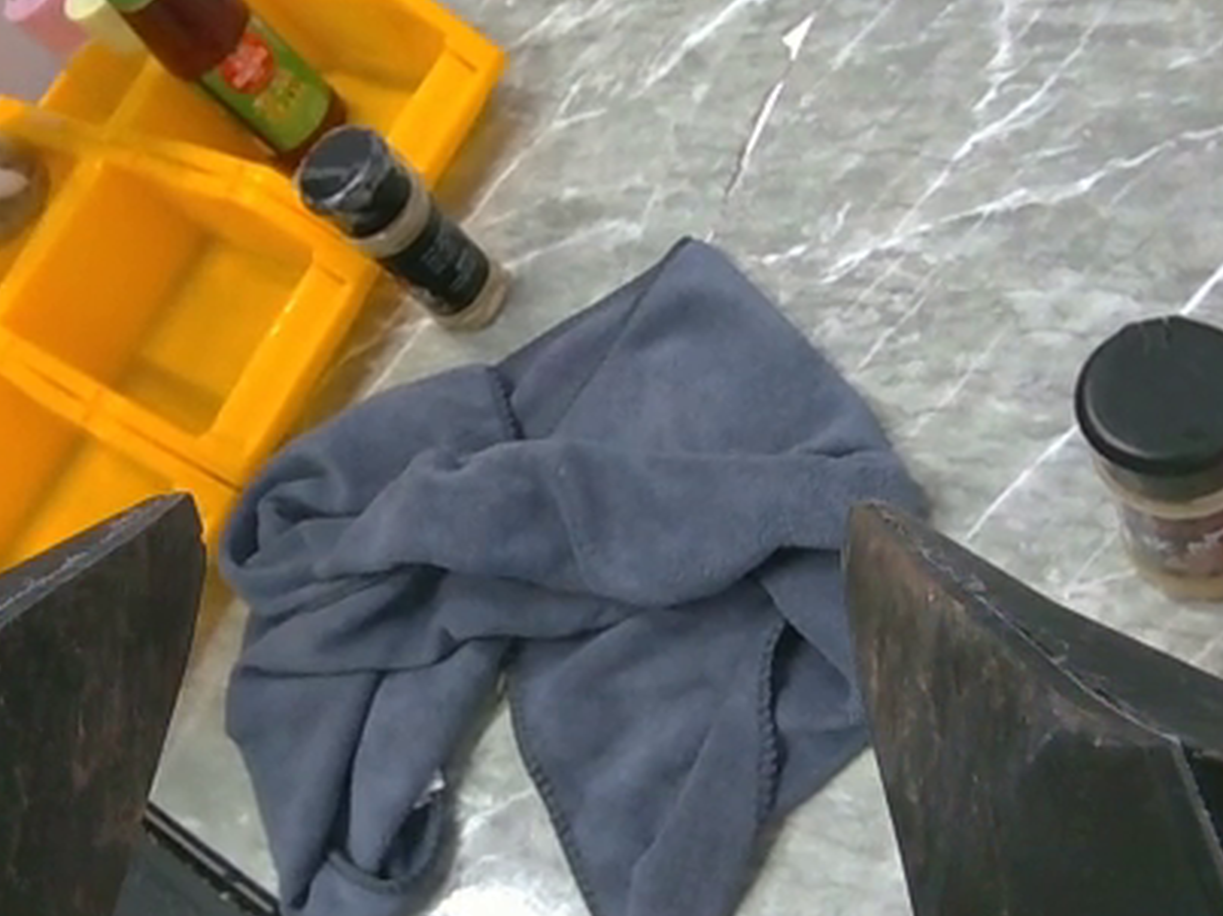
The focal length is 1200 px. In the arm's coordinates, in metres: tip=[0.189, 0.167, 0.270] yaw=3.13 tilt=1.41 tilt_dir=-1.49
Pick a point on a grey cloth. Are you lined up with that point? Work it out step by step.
Grey cloth: at (599, 520)
Where the gripper would land, going straight down: (997, 829)
Offset right in the image ≈ -0.111 m
Offset up in the image ≈ 0.109 m
Image right, in the arm's axes = (cos(yaw), sin(yaw)) = (cos(3.13), sin(3.13)) = (-1.000, 0.012)
Image up, in the arm's axes = (-sin(yaw), cos(yaw)) = (-0.012, -1.000)
Move = offset right × image right + offset up × image up = -0.111 × (-1.000, 0.012) + 0.109 × (-0.012, -1.000) = (0.110, -0.110) m
New position = tip + move = (0.189, 0.167) + (0.110, -0.110) = (0.299, 0.057) m
Distance to move = √(0.110² + (-0.110)²) = 0.156 m
Lined up (within 0.02 m)? 0.156 ≥ 0.02, so no
